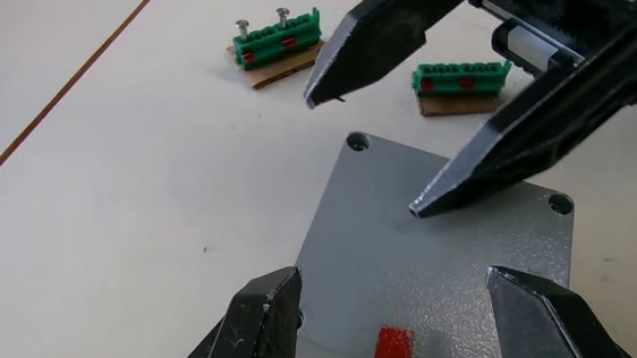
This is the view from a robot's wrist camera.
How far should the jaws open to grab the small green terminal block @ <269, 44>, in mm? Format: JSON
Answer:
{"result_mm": 15}
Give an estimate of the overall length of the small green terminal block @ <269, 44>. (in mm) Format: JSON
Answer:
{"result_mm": 47}
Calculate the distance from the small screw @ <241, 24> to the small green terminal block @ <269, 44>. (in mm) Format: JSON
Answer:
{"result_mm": 18}
